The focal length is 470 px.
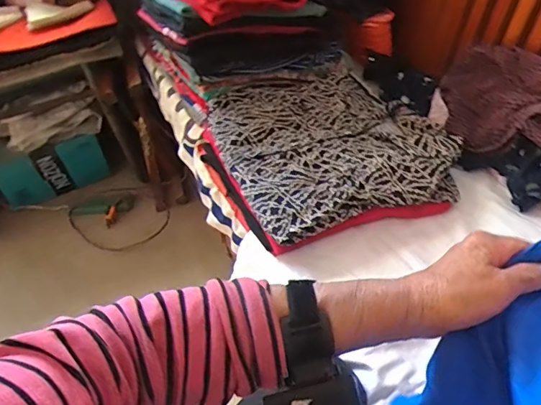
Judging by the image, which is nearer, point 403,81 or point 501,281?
point 501,281

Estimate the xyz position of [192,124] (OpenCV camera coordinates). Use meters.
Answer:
(-0.144, -0.144, 0.866)

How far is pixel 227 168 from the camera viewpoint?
0.694 m

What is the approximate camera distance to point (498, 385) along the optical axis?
1.107ft

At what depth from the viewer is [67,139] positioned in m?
1.262

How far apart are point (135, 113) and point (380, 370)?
0.994m

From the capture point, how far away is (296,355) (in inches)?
13.12

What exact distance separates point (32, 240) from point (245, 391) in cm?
107.5

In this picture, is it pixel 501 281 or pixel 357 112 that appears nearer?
pixel 501 281

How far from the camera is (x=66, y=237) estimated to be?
4.016ft

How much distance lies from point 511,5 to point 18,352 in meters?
0.837

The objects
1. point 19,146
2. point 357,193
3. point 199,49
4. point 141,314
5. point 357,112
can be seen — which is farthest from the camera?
point 19,146

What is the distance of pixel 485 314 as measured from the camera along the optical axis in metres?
0.339

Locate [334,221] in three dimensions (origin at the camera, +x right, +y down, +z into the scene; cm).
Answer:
(8.5, 2.5, 62.3)

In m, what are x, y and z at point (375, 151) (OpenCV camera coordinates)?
(0.156, -0.076, 0.691)

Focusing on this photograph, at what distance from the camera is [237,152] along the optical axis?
2.321ft

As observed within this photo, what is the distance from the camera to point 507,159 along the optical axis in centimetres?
68.9

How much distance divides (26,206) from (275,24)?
35.28 inches

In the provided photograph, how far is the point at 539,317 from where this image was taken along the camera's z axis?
1.136 ft

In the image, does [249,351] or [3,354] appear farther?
[249,351]

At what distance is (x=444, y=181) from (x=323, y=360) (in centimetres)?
42.2

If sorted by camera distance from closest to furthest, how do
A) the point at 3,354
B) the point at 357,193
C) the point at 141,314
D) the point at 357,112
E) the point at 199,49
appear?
the point at 3,354 → the point at 141,314 → the point at 357,193 → the point at 199,49 → the point at 357,112

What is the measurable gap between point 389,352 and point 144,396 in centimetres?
31.4
